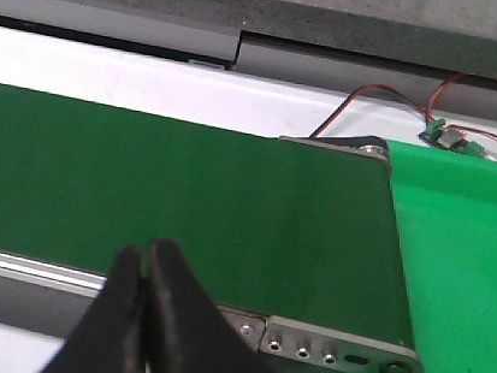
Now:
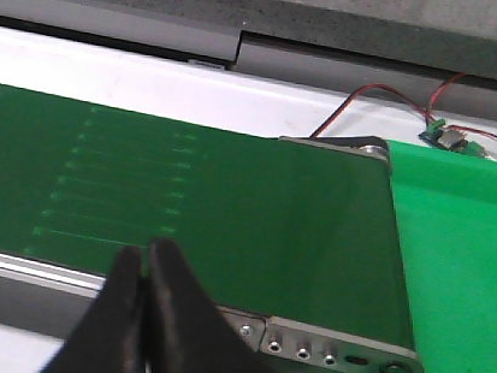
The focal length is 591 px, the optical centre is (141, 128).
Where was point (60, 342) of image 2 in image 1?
[61, 342]
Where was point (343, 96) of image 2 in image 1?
[343, 96]
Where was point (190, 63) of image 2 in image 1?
[190, 63]
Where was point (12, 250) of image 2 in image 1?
[15, 250]
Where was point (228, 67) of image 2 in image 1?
[228, 68]
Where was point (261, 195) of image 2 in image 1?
[262, 195]
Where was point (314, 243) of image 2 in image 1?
[315, 243]
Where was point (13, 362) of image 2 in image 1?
[15, 362]
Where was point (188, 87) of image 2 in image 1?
[188, 87]
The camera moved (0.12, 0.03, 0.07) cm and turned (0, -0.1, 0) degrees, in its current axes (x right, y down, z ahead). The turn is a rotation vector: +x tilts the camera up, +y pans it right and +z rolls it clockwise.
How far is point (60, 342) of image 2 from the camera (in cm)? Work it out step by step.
Same point in image 1: (61, 342)
Lens distortion: small
Without the rotation = (61, 342) rotated by (0, 0.1, 0) degrees = (62, 342)
Shift in x = 62 − 60 = 2 px, too small to triangulate
Depth ≈ 37.0 cm
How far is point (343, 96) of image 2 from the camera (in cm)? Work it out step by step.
Same point in image 1: (343, 96)
Lens distortion: small
Without the rotation = (343, 96) rotated by (0, 0.1, 0) degrees = (344, 96)
Shift in x = 344 − 343 = 1 px, too small to triangulate
Depth ≈ 59.6 cm
